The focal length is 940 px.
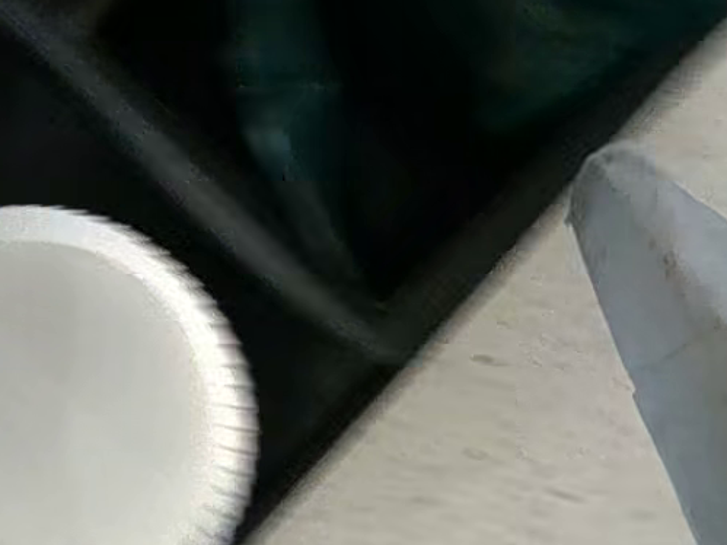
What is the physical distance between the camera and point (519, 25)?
17.7cm

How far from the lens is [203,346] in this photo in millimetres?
213

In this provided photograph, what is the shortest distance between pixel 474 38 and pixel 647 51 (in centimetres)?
2.9

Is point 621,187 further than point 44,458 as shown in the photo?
No

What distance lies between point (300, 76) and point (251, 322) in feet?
0.272

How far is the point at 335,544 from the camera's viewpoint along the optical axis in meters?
0.237

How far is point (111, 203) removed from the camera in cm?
21.4

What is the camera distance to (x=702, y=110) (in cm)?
26.3

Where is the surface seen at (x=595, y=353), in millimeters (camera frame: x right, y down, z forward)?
(56, 20, 255)

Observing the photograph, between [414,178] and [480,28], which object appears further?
[414,178]

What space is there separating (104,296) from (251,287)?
3.5cm

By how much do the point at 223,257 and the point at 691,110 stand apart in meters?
0.128

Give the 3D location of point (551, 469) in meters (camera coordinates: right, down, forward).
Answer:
(0.045, 0.049, 0.251)

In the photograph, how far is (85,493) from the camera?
0.212 m

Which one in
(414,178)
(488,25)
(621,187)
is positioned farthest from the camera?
(414,178)

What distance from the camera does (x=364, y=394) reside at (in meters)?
0.225

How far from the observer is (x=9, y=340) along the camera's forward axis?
0.207m

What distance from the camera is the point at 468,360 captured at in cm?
24.6

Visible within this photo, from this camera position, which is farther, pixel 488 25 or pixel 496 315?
pixel 496 315

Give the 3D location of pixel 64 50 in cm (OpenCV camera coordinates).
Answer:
(-5.4, -4.1, 16.3)

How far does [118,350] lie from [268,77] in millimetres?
87

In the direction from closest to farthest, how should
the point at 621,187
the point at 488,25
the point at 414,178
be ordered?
the point at 621,187, the point at 488,25, the point at 414,178

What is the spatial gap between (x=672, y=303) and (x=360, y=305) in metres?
0.077
